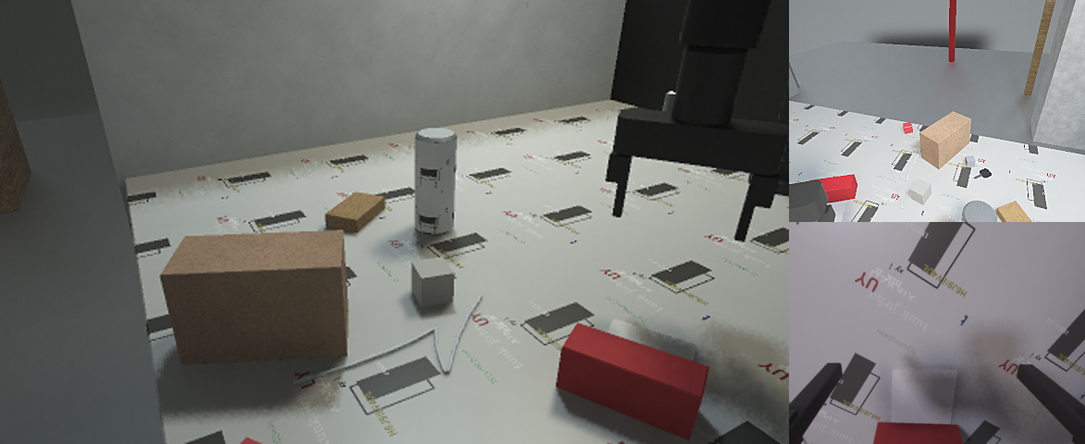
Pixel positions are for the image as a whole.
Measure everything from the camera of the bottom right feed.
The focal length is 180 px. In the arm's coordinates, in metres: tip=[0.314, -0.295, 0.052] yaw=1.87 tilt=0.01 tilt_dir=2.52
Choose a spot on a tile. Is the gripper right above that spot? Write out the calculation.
Tile: at (922, 395)
Going straight down, the gripper lands at: (921, 323)
Error right in the image ≈ 0.004 m
Error up in the image ≈ -0.087 m
Image right, in the arm's axes = (cos(yaw), sin(yaw)) = (cos(1.87), sin(1.87)) = (-0.295, 0.956)
Image up, in the arm's axes = (-sin(yaw), cos(yaw)) = (-0.956, -0.295)
Move = error right × image right + error up × image up = 0.004 × (-0.295, 0.956) + (-0.087) × (-0.956, -0.295) = (0.082, 0.029) m
Target = tip + move = (0.314, -0.295) + (0.082, 0.029) = (0.396, -0.266) m
Distance to move = √(0.082² + 0.029²) = 0.087 m
Lined up (within 0.02 m)? 0.087 ≥ 0.02, so no
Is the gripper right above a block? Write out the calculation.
Block: at (917, 442)
Going straight down, the gripper lands at: (921, 323)
Error right in the image ≈ -0.002 m
Error up in the image ≈ -0.132 m
Image right, in the arm's axes = (cos(yaw), sin(yaw)) = (cos(1.87), sin(1.87)) = (-0.295, 0.956)
Image up, in the arm's axes = (-sin(yaw), cos(yaw)) = (-0.956, -0.295)
Move = error right × image right + error up × image up = -0.002 × (-0.295, 0.956) + (-0.132) × (-0.956, -0.295) = (0.127, 0.037) m
Target = tip + move = (0.314, -0.295) + (0.127, 0.037) = (0.441, -0.258) m
Distance to move = √(0.127² + 0.037²) = 0.132 m
Lined up (within 0.02 m)? 0.132 ≥ 0.02, so no
